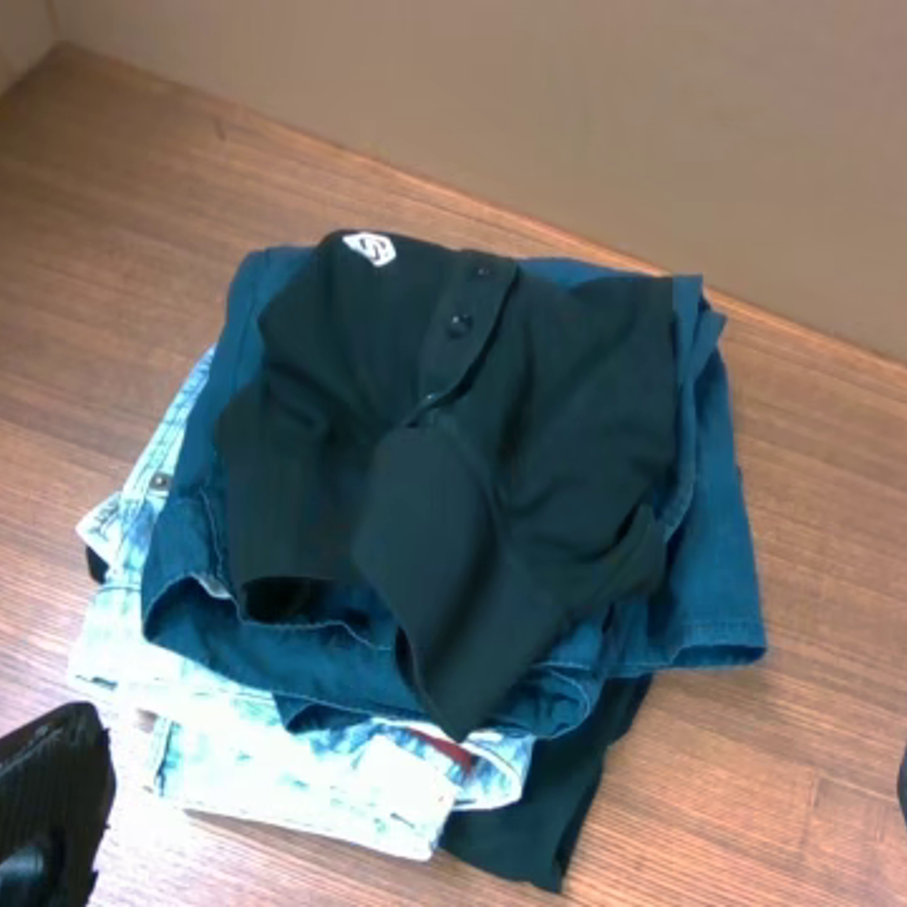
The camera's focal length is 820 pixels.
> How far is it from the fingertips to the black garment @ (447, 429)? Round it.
about 22 cm
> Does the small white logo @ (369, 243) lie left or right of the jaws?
left
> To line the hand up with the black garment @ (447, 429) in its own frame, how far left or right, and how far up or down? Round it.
left: 2 cm, down: 6 cm
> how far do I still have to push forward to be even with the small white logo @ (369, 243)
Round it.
about 31 cm
